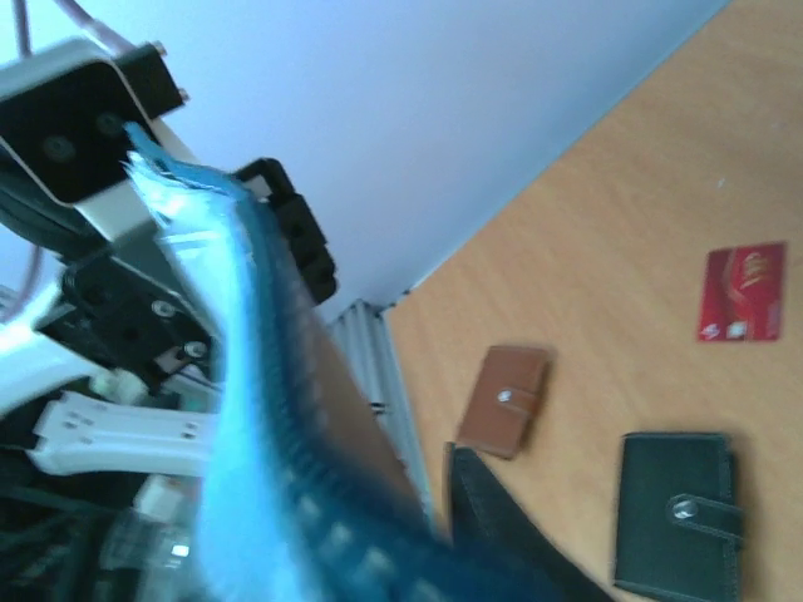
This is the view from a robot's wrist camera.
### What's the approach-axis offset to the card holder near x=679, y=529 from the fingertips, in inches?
5.7in ahead.

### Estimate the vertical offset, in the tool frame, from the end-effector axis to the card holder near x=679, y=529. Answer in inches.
Go 7.7in down.

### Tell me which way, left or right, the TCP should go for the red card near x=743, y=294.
It's right for the red card near x=743, y=294.

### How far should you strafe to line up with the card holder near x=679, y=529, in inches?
Approximately 7.0in right.

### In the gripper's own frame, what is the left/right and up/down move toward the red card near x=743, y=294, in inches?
Move the gripper 10.3in right and 3.5in down.

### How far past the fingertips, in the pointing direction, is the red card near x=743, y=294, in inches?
Around 10.6in to go.

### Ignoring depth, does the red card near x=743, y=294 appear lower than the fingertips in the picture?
No.

